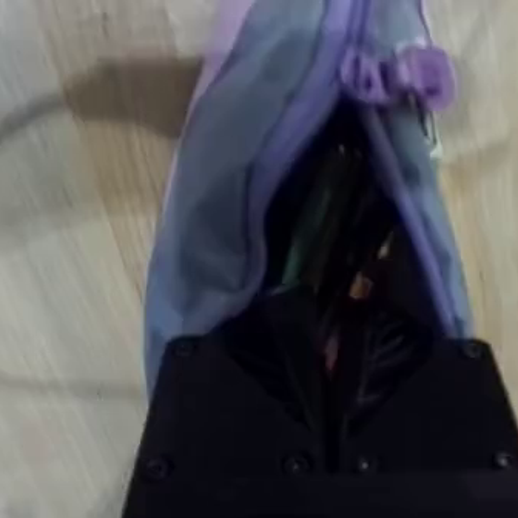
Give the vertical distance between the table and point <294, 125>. 9.5 centimetres
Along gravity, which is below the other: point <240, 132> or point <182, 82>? point <182, 82>
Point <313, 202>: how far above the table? 8.7 centimetres
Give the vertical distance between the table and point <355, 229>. 8.7 centimetres
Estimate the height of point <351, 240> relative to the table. 8.8 centimetres
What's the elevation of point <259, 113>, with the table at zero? 8.6 centimetres
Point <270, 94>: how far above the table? 8.6 centimetres
